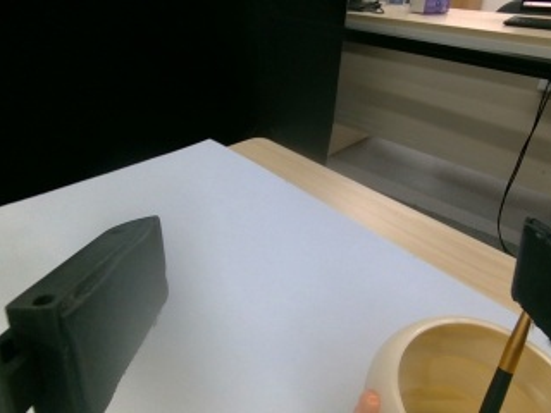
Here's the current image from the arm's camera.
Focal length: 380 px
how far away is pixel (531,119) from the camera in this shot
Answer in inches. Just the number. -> 45.6
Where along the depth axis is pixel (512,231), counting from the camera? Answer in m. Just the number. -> 1.409
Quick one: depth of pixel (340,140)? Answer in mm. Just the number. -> 2047
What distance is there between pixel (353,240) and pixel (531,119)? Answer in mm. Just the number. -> 1119
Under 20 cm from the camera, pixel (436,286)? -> No
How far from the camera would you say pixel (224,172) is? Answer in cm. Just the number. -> 53.2
